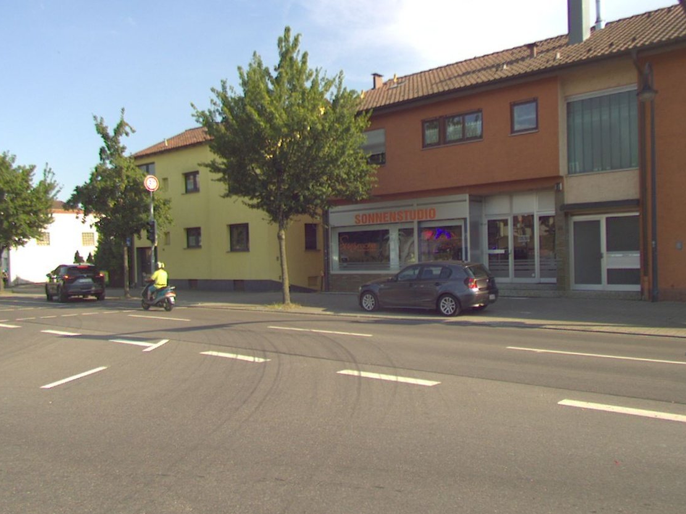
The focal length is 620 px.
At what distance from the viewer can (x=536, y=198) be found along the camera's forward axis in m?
20.6

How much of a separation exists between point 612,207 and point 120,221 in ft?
62.6

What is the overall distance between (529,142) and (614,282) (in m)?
4.80

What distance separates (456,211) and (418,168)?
2.04 metres

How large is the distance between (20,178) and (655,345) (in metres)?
34.3

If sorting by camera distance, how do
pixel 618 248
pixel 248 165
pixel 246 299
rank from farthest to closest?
1. pixel 246 299
2. pixel 248 165
3. pixel 618 248

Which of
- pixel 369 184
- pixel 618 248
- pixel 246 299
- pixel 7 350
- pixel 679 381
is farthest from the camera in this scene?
pixel 246 299

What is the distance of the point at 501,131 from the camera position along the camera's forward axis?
19971 millimetres

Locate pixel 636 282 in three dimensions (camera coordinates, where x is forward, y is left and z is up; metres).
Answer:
(18.04, -8.44, -0.71)

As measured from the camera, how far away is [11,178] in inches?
1391

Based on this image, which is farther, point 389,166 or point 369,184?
point 389,166

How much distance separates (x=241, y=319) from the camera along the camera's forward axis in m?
17.7

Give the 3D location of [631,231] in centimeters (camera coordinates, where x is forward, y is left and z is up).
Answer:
(1811, -833, 74)

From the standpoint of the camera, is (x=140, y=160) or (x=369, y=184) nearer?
(x=369, y=184)

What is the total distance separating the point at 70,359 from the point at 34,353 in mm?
1162

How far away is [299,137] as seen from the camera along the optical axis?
1835 centimetres

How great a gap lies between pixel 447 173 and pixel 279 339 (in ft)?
35.2

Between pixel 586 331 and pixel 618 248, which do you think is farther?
pixel 618 248

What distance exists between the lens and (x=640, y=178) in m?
17.7

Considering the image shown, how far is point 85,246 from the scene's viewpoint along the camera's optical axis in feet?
154

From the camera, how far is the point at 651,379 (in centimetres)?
804

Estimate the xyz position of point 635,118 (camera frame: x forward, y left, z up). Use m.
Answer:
(17.99, -8.37, 3.85)

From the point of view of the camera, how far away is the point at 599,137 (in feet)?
61.1
